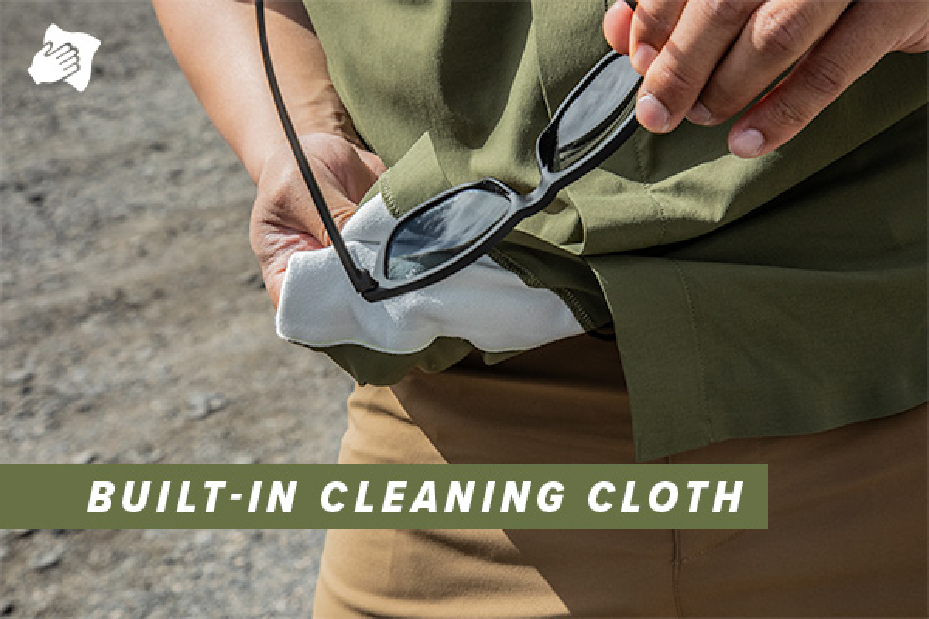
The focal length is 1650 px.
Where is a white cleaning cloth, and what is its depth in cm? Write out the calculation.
Location: (414, 313)
Edge pixels: (284, 288), (575, 319)
Apparent span = √((575 − 284)² + (319 − 288)²) = 293 px
Physical span ≈ 11.5 cm
Distance from the camera = focal length × physical span / apparent span = 1650 × 11.5 / 293 = 64.8 cm
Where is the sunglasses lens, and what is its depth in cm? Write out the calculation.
Location: (443, 231)
Edge pixels: (386, 268), (503, 195)
Apparent span = √((503 − 386)² + (268 − 195)²) = 138 px
Physical span ≈ 5.3 cm
Distance from the camera = focal length × physical span / apparent span = 1650 × 5.3 / 138 = 63.4 cm
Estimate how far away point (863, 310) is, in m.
0.665
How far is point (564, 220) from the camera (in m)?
0.662
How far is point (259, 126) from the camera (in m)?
0.765
